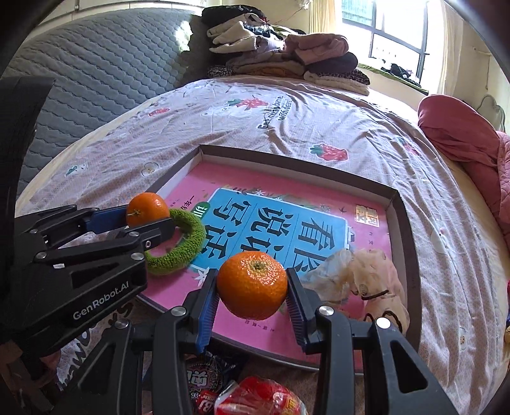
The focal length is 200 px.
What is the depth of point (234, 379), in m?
0.098
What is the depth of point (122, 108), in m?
0.563
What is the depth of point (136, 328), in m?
0.064
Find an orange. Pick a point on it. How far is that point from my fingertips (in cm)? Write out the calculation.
Where the fingertips would meet: pixel (254, 277), depth: about 12.9 cm
Orange: pixel (250, 280), depth: about 9.4 cm
Forward = object depth - fingertip depth = 9.4 - 12.9 = -3.5 cm
Right of the fingertips: about -0.2 cm
Down from the fingertips: about -0.9 cm
Straight-line distance = sqrt(forward^2 + right^2 + down^2) = sqrt((-3.5)^2 + (-0.2)^2 + (-0.9)^2) = 3.6 cm
